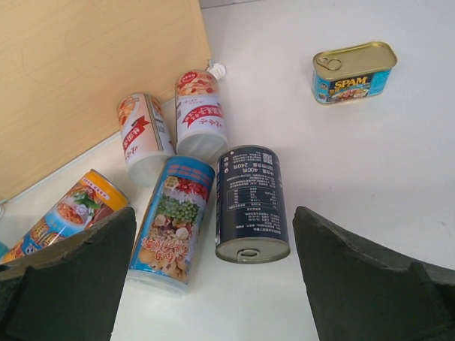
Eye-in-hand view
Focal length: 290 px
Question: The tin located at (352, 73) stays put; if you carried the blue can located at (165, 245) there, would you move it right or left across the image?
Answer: Right

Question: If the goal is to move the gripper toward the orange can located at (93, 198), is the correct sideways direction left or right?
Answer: Left

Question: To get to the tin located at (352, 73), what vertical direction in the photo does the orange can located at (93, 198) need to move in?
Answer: Up

